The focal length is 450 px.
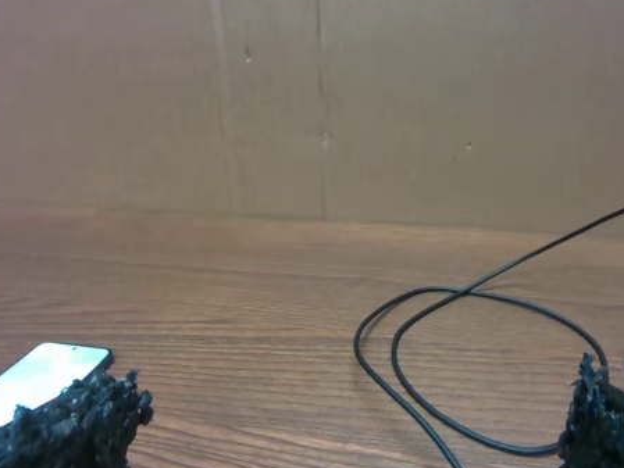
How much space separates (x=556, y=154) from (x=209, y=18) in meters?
0.48

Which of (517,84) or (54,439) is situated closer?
(54,439)

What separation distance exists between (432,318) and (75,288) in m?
0.39

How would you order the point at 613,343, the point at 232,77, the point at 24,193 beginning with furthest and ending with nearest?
the point at 24,193, the point at 232,77, the point at 613,343

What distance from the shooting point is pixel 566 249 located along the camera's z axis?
0.53 meters

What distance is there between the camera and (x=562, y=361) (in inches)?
14.05

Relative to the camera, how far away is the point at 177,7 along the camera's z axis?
607 millimetres

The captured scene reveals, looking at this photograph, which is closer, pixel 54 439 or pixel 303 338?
pixel 54 439

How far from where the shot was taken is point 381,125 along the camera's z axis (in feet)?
1.93

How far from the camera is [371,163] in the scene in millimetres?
612

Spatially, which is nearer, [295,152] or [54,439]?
[54,439]

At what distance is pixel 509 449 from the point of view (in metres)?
0.29

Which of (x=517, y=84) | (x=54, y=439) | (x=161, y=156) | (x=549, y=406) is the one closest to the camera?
(x=54, y=439)

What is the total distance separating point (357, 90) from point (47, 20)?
1.483 ft

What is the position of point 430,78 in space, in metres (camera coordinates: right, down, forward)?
(0.148, -0.194, 0.550)

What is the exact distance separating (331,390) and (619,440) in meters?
0.29

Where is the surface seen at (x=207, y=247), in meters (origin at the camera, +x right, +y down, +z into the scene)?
(-0.133, 0.018, 0.603)

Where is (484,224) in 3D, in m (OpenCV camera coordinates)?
(0.237, -0.013, 0.598)

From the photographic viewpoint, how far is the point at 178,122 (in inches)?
26.41

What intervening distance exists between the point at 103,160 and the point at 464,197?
0.55m

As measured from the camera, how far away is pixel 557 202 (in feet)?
1.83

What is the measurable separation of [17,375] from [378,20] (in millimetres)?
516

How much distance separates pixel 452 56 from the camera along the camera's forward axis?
0.53 metres
